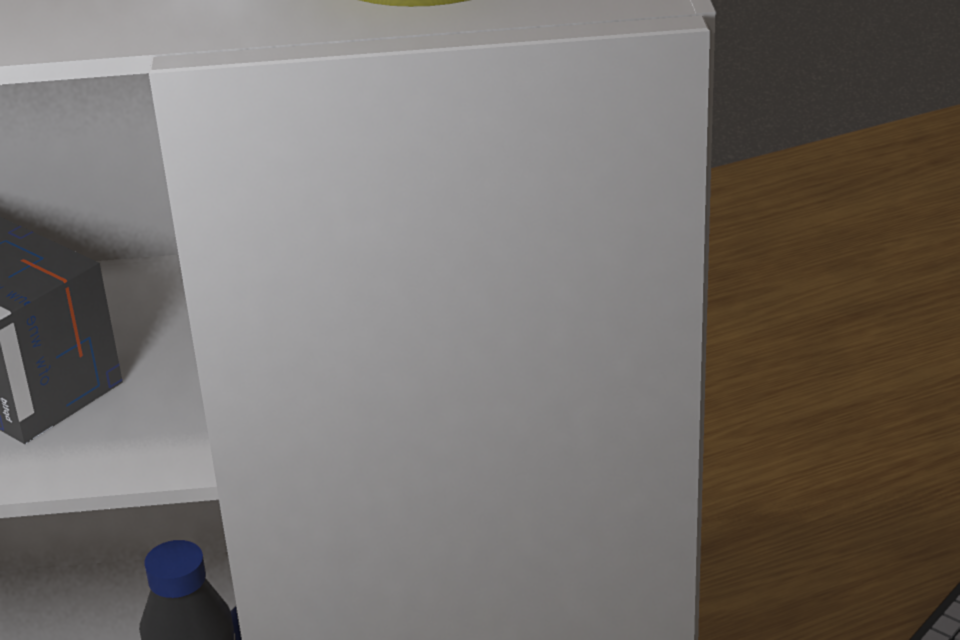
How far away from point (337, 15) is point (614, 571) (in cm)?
30.7

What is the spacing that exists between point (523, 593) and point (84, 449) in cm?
22.5

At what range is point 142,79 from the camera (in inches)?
38.09

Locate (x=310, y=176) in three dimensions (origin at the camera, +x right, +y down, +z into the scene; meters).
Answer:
(-0.070, -0.059, 0.748)

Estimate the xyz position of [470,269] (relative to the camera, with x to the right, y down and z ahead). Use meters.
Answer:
(-0.004, -0.022, 0.779)

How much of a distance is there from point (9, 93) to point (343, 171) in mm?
298

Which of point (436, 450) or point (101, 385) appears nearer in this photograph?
point (436, 450)

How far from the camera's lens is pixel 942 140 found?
2.03 meters

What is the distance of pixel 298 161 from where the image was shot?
2.441 ft

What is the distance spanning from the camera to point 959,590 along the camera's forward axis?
1406 millimetres

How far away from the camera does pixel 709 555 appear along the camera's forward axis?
1474 mm

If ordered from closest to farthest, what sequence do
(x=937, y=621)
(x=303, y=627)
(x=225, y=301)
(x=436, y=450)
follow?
(x=225, y=301)
(x=436, y=450)
(x=303, y=627)
(x=937, y=621)

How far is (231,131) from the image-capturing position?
734 mm

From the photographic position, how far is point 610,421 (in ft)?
2.73

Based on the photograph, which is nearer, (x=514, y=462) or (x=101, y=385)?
(x=514, y=462)

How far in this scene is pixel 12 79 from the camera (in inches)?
28.75

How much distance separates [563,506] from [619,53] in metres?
0.23

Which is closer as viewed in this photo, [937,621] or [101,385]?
[101,385]

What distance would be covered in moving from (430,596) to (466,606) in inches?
0.76

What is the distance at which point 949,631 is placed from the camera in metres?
1.36

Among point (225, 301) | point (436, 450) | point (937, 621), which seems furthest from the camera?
point (937, 621)

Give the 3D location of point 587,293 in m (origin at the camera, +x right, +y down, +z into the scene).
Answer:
(0.047, -0.012, 0.791)

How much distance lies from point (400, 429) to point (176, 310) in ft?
0.69
